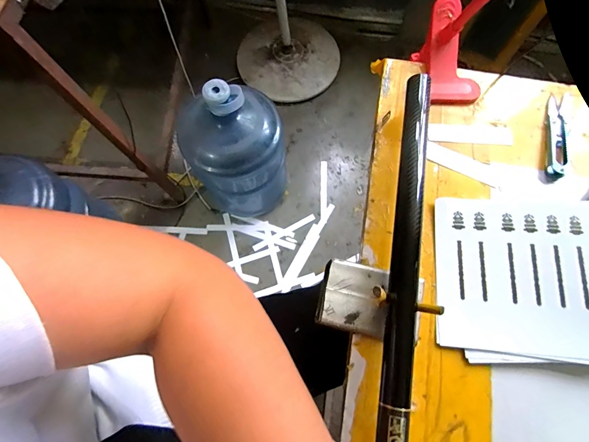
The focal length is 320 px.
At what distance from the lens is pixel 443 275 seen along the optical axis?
0.278 meters

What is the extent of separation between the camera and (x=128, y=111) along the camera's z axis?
1209 mm

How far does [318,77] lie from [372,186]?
0.954m

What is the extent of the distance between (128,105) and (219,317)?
1.299 meters

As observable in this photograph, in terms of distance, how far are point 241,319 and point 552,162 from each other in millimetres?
326

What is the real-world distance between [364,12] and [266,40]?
1.275ft

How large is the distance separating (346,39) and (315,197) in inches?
27.58

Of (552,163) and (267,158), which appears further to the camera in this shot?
(267,158)

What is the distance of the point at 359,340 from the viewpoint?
26.2 cm

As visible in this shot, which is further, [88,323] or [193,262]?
[193,262]

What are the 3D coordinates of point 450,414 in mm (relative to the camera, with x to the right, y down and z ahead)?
(122, 152, 247)

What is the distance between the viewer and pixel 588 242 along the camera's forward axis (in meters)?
0.269

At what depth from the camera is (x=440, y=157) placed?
31.4 cm

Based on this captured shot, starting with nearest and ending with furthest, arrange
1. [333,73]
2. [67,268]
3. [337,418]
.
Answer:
1. [67,268]
2. [337,418]
3. [333,73]

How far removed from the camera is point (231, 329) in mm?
175

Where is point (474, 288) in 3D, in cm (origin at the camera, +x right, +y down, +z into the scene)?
(15.4, 5.8, 27.1)

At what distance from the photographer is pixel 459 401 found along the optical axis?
250 millimetres

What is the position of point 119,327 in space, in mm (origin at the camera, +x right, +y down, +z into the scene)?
(-86, 53, 155)

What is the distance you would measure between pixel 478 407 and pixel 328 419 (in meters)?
0.118

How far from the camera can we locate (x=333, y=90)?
1.197 m

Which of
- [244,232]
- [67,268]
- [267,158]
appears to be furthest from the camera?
[244,232]

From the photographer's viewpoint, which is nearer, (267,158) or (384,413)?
(384,413)

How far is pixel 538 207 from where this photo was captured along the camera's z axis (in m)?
0.285
